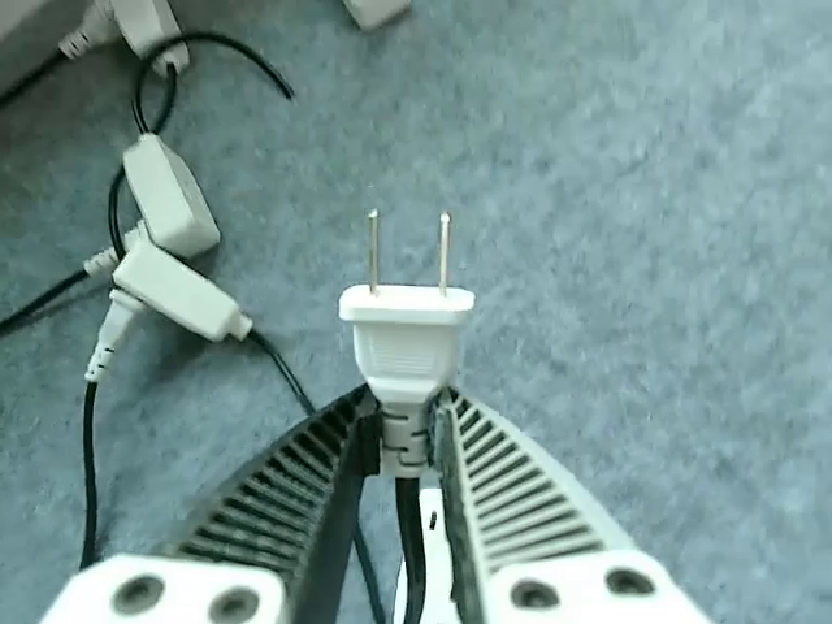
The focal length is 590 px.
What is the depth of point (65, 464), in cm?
26.5
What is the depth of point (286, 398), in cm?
25.7
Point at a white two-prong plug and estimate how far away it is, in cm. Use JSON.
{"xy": [406, 325], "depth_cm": 12.0}
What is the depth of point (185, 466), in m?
0.255
